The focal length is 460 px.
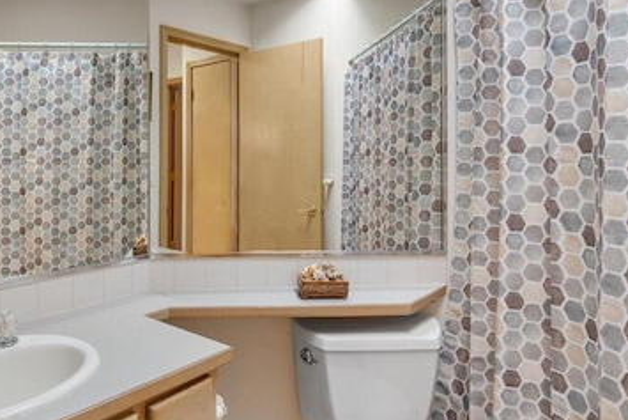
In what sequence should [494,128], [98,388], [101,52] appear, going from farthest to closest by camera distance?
1. [494,128]
2. [101,52]
3. [98,388]

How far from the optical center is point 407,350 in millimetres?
1522

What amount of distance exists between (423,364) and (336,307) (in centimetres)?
32

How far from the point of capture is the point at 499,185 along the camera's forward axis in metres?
1.55

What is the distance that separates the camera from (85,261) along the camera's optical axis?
135 centimetres

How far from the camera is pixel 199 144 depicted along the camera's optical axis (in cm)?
153

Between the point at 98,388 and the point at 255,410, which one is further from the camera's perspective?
the point at 255,410

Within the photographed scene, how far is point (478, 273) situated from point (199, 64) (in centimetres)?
116

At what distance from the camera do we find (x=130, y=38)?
1.40 meters

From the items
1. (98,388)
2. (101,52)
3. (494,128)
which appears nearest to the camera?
(98,388)

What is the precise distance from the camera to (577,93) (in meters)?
1.26

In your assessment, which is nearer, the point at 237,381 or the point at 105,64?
the point at 105,64

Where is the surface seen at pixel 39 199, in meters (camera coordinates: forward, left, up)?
(1.21, 0.79, 0.03)

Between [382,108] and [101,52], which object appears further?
[382,108]

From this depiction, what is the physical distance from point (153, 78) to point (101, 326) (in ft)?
2.64

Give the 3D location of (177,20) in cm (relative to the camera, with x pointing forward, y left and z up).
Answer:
(147, 48, 66)

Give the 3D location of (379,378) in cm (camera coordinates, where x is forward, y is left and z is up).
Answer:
(152, -18, -51)

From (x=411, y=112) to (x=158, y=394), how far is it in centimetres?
125

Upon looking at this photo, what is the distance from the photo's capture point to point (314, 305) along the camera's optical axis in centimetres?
146

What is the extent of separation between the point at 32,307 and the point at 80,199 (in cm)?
33

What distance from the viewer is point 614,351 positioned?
114cm

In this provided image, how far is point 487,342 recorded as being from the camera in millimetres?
1601

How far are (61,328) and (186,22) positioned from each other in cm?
105
